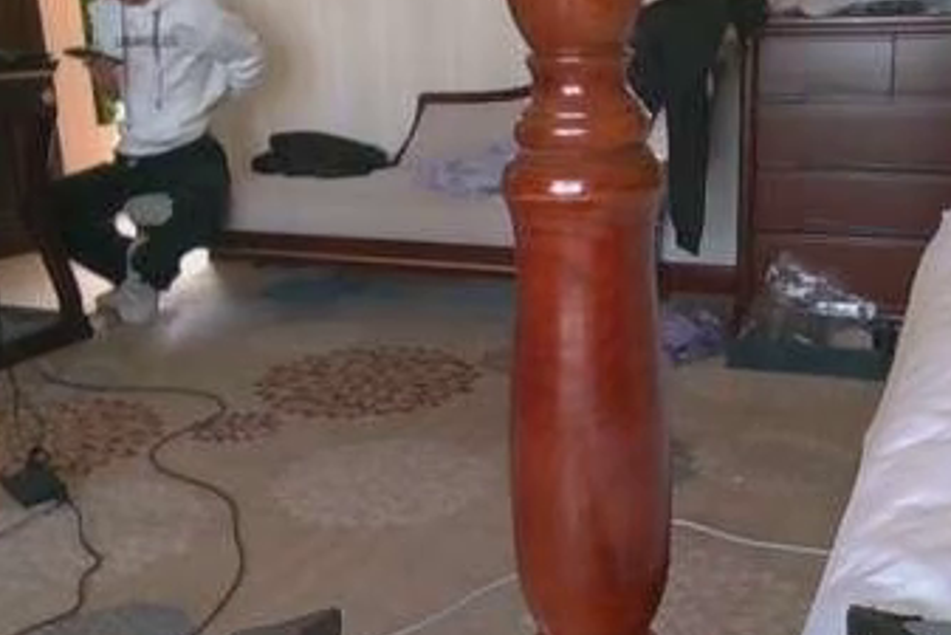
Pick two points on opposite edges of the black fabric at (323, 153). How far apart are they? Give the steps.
Physical span ≈ 43.6 cm
Edge pixels: (261, 153), (385, 153)
Span in the image = 385 − 261 = 124 px
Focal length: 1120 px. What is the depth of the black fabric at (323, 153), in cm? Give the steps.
Depth = focal length × physical span / span in the image = 1120 × 43.6 / 124 = 393.8 cm
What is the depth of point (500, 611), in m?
1.799
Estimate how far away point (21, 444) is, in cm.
251.2
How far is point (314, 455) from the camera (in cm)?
243.8
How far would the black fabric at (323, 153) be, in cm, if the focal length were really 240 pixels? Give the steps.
Depth = focal length × physical span / span in the image = 240 × 43.6 / 124 = 84.4 cm
